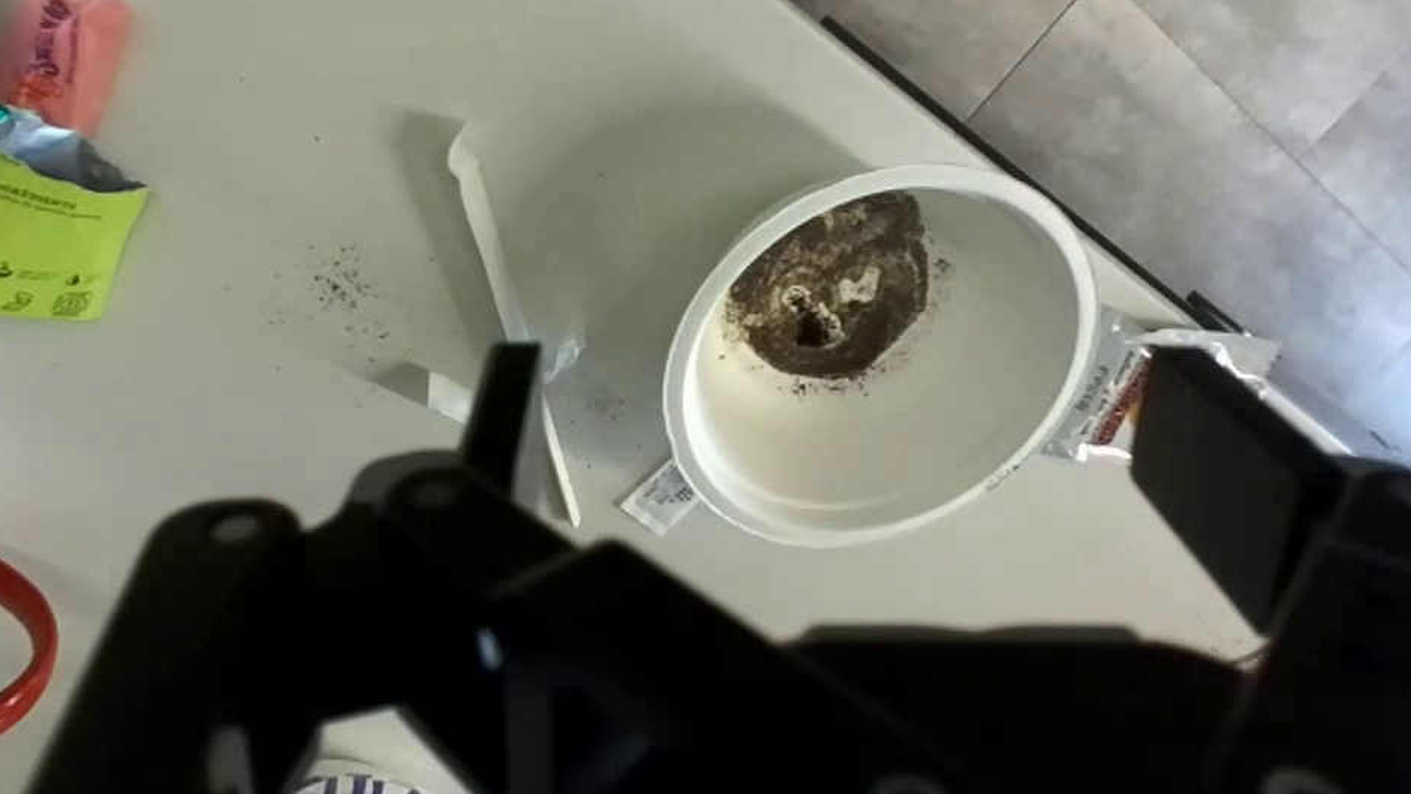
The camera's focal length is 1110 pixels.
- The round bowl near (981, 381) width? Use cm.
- approximately 15.3cm
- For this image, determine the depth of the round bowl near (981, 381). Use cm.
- approximately 41.9cm
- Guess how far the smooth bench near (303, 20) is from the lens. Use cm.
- approximately 33.3cm
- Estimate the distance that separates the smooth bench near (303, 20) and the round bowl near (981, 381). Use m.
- approximately 0.273m
